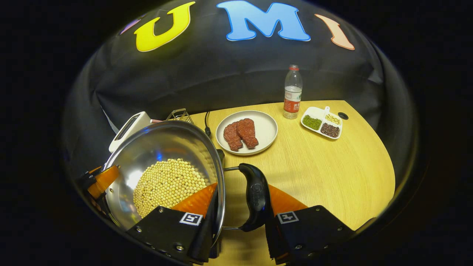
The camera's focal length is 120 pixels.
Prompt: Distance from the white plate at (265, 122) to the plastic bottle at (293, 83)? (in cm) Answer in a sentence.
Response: The estimated distance from the white plate at (265, 122) to the plastic bottle at (293, 83) is 19.0 cm.

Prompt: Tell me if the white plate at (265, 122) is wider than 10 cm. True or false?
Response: True.

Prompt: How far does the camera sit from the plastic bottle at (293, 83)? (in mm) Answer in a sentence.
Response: The plastic bottle at (293, 83) is at a depth of 323 mm.

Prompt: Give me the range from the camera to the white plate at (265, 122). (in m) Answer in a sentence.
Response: In camera coordinates, the white plate at (265, 122) has a depth of 0.426 m.

